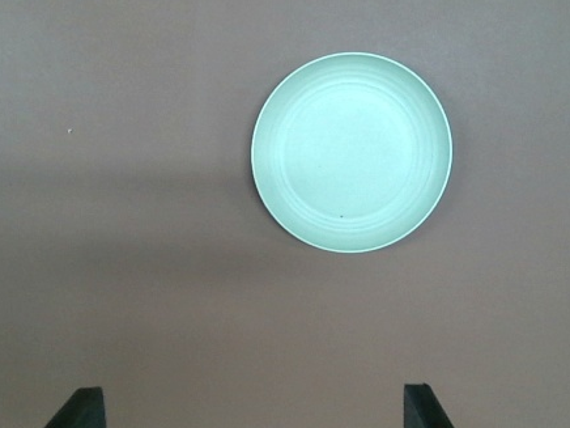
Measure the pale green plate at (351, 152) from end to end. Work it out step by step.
Real size ≈ 22.6 cm
Opposite edges: (251, 152), (451, 152)
Size in pixels = 451 - 251 = 200 px
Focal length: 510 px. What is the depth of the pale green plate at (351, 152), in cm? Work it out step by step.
Depth = focal length * real size / size in pixels = 510 * 22.6 / 200 = 57.6 cm
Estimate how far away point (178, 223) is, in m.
0.616
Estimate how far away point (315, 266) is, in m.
0.617
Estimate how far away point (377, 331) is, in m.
0.629
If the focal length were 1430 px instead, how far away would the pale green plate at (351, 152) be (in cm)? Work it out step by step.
Depth = focal length * real size / size in pixels = 1430 * 22.6 / 200 = 161.6 cm
